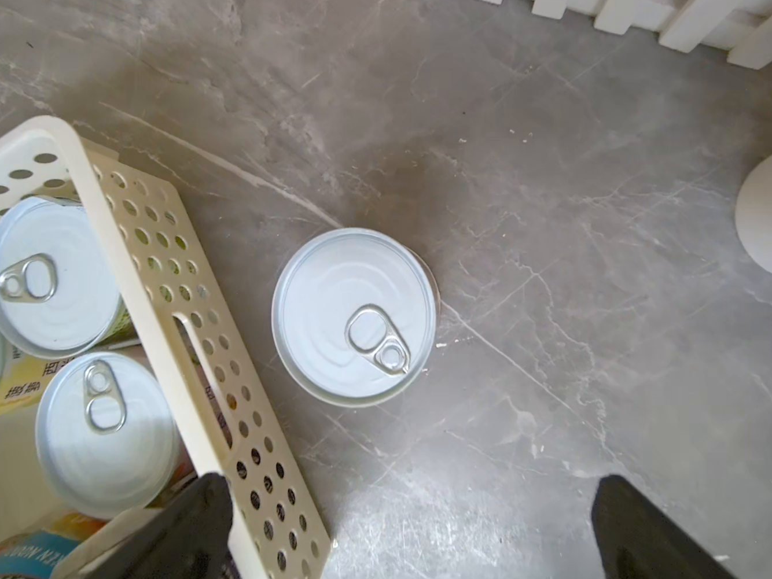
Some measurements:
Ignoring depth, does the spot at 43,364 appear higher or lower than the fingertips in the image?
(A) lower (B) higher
(B)
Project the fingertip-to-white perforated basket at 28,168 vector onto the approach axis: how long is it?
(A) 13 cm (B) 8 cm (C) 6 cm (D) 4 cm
(A)
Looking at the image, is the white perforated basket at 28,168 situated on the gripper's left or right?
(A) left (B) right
(A)
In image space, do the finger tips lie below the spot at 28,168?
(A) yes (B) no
(A)
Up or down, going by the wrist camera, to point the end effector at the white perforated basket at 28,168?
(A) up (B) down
(A)
